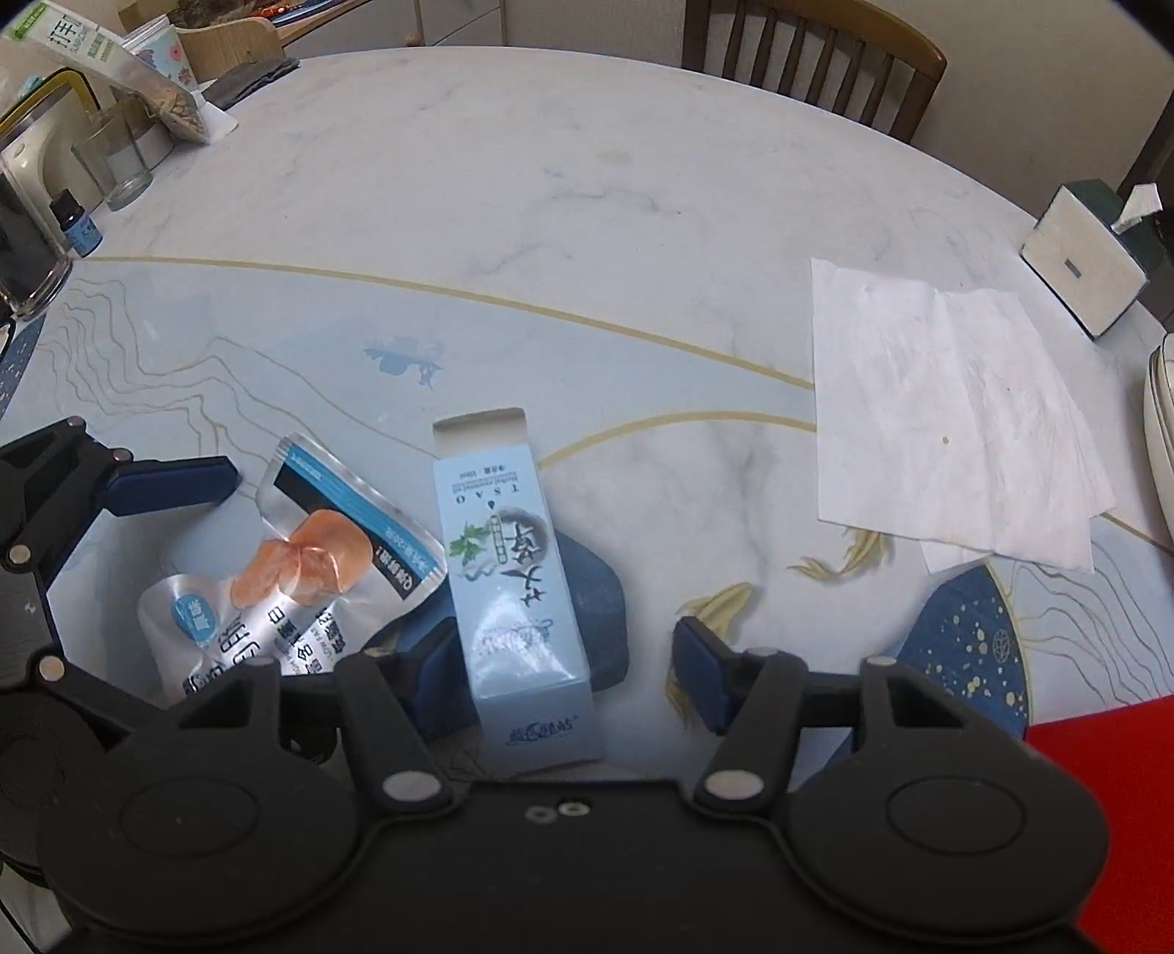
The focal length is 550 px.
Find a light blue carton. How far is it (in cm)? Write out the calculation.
Position in the image: (514, 588)
Endpoints: (456, 618), (571, 598)
Apparent size = sqrt((571 - 456)**2 + (618 - 598)**2) = 117 px
Real size ~ 3.0 cm
Distance = focal length * real size / apparent size = 550 * 3.0 / 117 = 14.1 cm
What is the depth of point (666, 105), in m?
0.292
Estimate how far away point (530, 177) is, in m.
0.253
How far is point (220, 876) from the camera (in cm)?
3.6
